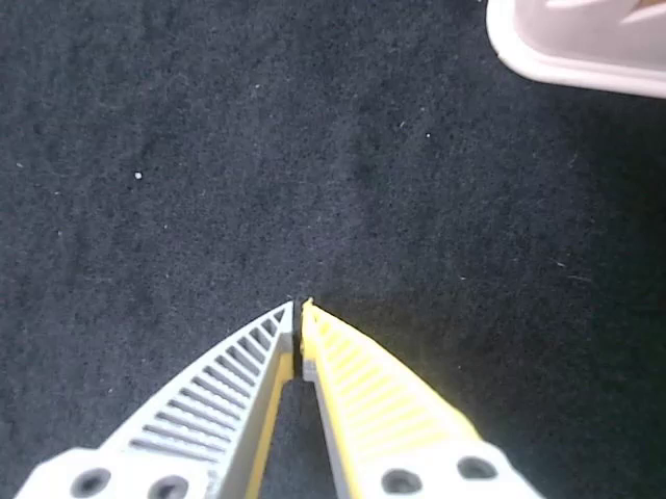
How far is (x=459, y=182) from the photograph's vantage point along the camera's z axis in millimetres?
135

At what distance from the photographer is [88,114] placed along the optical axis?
0.152 meters

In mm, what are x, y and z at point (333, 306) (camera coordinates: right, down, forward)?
(3, 18, 137)

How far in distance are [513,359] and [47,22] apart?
0.180 m

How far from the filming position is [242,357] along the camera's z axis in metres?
0.106

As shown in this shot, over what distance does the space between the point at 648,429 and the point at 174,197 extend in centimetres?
14.7

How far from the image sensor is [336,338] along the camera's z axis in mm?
112

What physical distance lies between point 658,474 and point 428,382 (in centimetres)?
6.3

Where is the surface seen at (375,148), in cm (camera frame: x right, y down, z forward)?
(1.6, -2.8, 13.9)

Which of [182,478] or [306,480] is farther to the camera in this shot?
[306,480]

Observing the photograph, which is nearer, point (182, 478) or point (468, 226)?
point (182, 478)

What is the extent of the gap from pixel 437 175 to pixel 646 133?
0.057 m

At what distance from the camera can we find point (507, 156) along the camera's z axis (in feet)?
0.439

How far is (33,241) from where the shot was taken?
0.495 ft

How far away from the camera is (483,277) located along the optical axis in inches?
5.20

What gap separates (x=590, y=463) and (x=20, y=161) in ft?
0.626

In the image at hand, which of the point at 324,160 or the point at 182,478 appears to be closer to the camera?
the point at 182,478

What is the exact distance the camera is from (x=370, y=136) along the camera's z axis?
0.140m

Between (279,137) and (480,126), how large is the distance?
59 mm

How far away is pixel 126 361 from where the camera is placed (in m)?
0.143

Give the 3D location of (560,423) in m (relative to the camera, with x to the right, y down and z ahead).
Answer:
(0.063, 0.048, 0.126)
